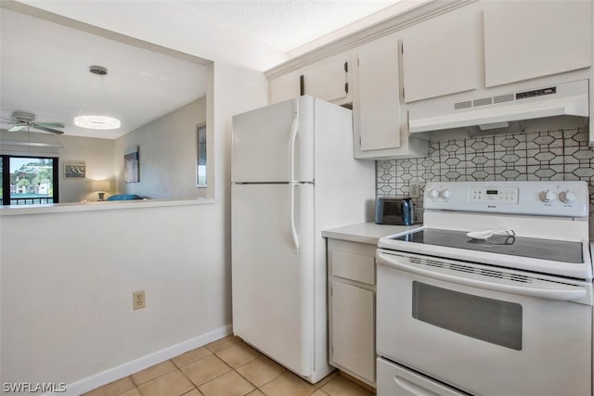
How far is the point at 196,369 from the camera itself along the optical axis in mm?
1846

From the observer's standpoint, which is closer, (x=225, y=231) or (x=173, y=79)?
(x=225, y=231)

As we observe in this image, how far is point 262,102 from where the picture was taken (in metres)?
2.53

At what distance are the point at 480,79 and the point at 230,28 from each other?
1.79 metres

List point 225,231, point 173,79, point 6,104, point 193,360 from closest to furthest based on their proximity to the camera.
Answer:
point 193,360 < point 225,231 < point 173,79 < point 6,104

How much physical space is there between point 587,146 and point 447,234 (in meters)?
0.75

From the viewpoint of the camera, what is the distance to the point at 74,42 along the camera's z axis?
2.38 metres

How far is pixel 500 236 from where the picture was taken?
4.58 ft

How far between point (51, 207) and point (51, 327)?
62 cm

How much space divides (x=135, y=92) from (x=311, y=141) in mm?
3017

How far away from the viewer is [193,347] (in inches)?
82.0

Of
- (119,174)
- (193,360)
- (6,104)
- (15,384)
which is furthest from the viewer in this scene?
(119,174)

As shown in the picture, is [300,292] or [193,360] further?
[193,360]

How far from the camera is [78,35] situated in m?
2.27

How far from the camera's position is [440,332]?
3.88 ft

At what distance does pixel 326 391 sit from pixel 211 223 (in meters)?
1.31

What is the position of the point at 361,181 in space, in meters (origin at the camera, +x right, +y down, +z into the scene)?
(0.43, -0.11, 2.02)

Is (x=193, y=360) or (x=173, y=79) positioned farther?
(x=173, y=79)

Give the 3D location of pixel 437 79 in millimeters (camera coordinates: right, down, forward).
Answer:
(733, -620, 1570)

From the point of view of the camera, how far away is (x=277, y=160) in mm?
1748

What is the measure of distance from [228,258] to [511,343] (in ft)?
5.95

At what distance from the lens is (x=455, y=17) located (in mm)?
1506

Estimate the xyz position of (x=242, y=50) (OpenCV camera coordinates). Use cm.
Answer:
(-43, -117, 239)
